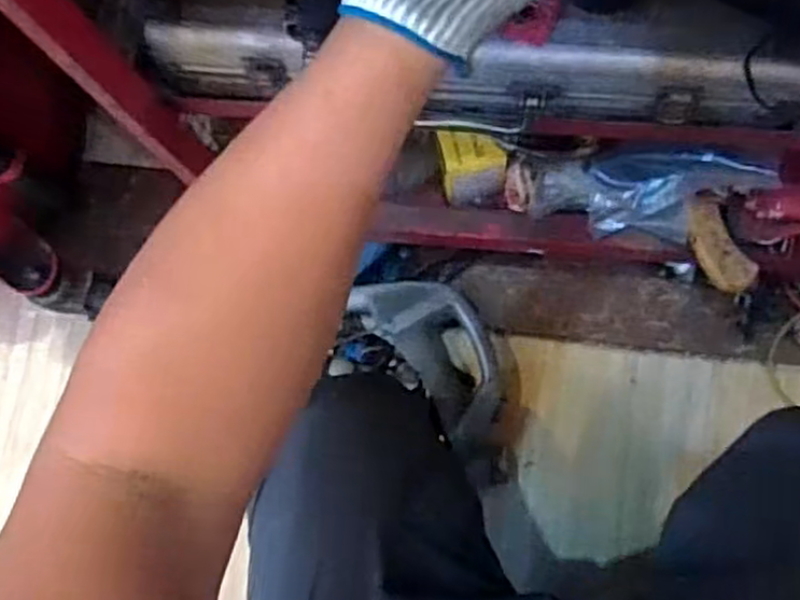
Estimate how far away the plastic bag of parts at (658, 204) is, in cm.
72.1
